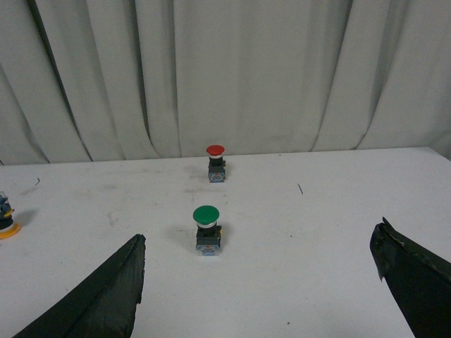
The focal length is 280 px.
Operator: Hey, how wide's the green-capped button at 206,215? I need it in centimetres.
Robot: 3.6
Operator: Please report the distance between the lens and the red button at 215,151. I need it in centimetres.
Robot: 58.2
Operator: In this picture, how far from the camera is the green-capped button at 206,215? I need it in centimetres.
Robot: 40.0
